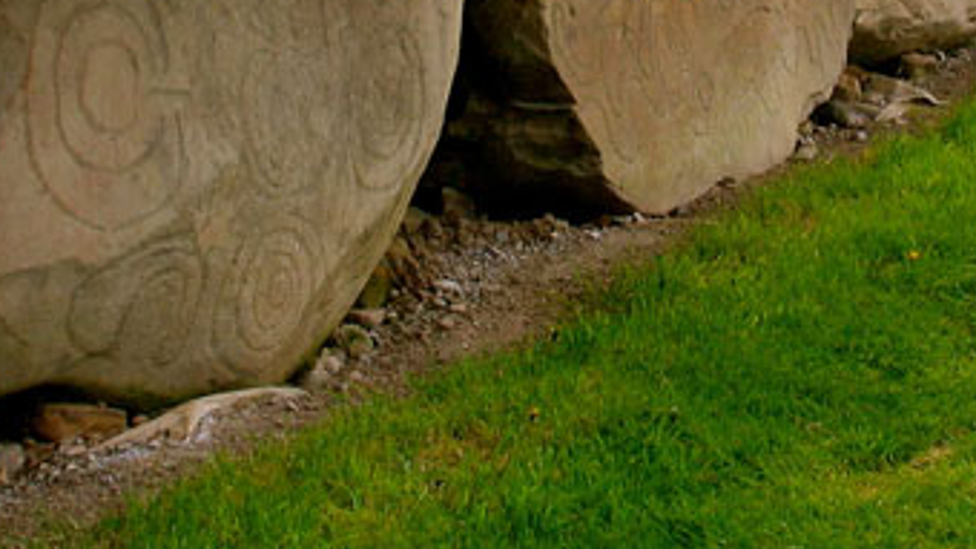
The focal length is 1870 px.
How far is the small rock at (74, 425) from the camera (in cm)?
411.7
